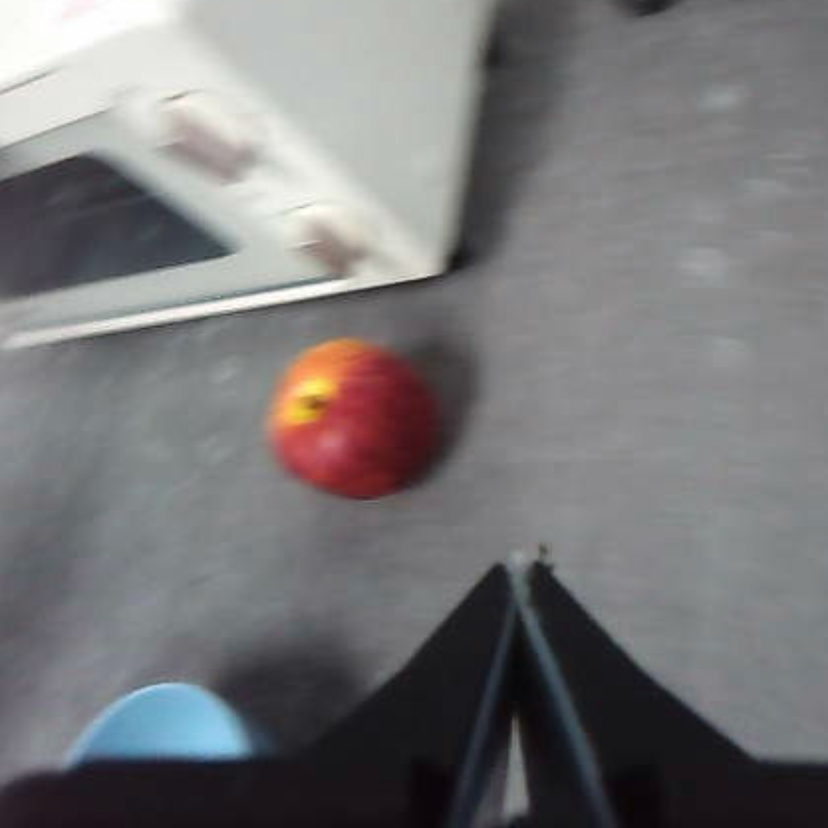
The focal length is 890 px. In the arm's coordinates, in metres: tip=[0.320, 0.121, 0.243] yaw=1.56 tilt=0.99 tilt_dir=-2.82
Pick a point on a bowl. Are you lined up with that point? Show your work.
Bowl: pixel (159, 723)
Going straight down, the gripper lands at: (806, 798)
Gap right in the picture: about -0.274 m
Gap up in the picture: about 0.042 m
Picture right, in the arm's axes = (cos(yaw), sin(yaw)) = (cos(1.56), sin(1.56)) = (0.011, 1.000)
Picture up, in the arm's axes = (-sin(yaw), cos(yaw)) = (-1.000, 0.011)
Move = gap right * picture right + gap up * picture up = -0.274 * (0.011, 1.000) + 0.042 * (-1.000, 0.011) = (-0.045, -0.274) m
Goal = tip + move = (0.320, 0.121) + (-0.045, -0.274) = (0.275, -0.153) m
Distance to move = sqrt((-0.045)^2 + (-0.274)^2) = 0.278 m
Lined up (within 0.02 m)? 0.278 >= 0.02, so no
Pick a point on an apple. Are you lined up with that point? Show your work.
Apple: pixel (354, 419)
Going straight down, the gripper lands at: (806, 798)
Gap right in the picture: about -0.157 m
Gap up in the picture: about 0.152 m
Picture right, in the arm's axes = (cos(yaw), sin(yaw)) = (cos(1.56), sin(1.56)) = (0.011, 1.000)
Picture up, in the arm's axes = (-sin(yaw), cos(yaw)) = (-1.000, 0.011)
Move = gap right * picture right + gap up * picture up = -0.157 * (0.011, 1.000) + 0.152 * (-1.000, 0.011) = (-0.154, -0.155) m
Goal = tip + move = (0.320, 0.121) + (-0.154, -0.155) = (0.166, -0.034) m
Distance to move = sqrt((-0.154)^2 + (-0.155)^2) = 0.218 m
Lined up (within 0.02 m)? 0.218 >= 0.02, so no
